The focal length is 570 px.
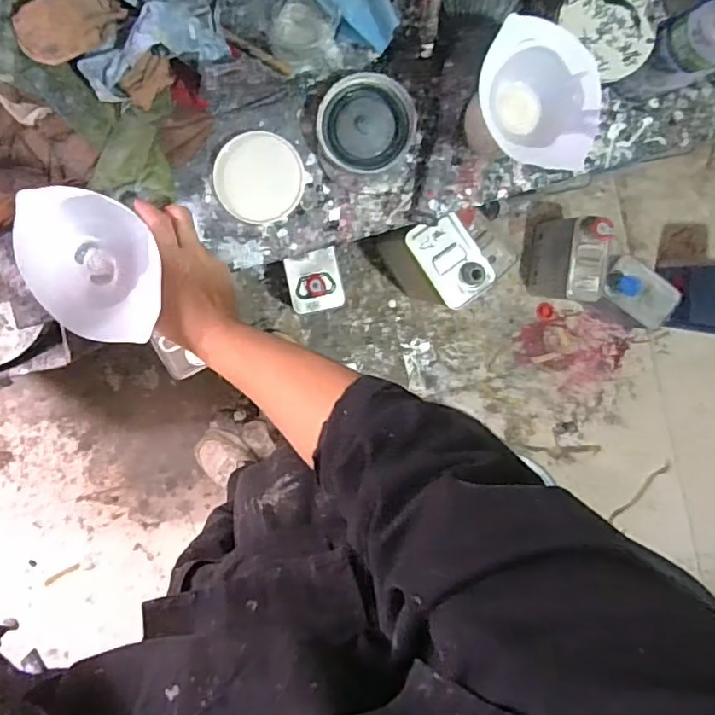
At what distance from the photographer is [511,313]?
132.2 cm

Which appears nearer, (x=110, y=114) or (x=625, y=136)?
(x=110, y=114)

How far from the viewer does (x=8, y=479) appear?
1243 millimetres

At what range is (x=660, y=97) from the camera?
0.625 metres

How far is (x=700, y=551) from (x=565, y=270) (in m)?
0.771

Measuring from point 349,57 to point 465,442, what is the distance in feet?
1.400

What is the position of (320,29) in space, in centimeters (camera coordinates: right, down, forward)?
(-3.9, -33.5, 56.0)

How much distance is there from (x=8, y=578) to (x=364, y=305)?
1.023 meters

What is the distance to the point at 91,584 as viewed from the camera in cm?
128.8

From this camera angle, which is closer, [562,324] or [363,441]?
[363,441]

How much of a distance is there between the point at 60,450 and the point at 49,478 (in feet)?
0.239

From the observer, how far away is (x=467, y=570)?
0.882 ft

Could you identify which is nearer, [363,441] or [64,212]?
[363,441]

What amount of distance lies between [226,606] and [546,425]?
1117 millimetres

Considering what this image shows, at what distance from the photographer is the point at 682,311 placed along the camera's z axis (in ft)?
4.075

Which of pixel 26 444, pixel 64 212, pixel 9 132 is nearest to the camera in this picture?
pixel 64 212

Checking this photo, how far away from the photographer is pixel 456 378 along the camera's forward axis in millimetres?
1338

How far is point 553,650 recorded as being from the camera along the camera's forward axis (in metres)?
0.209

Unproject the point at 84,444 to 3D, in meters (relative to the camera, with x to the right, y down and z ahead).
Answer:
(-0.620, 0.196, 1.257)

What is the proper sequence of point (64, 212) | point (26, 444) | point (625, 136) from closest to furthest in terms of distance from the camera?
point (64, 212), point (625, 136), point (26, 444)

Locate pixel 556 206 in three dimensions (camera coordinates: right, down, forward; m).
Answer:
(0.443, -0.344, 1.305)

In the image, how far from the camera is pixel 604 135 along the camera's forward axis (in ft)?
2.060

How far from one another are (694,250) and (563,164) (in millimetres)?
1021
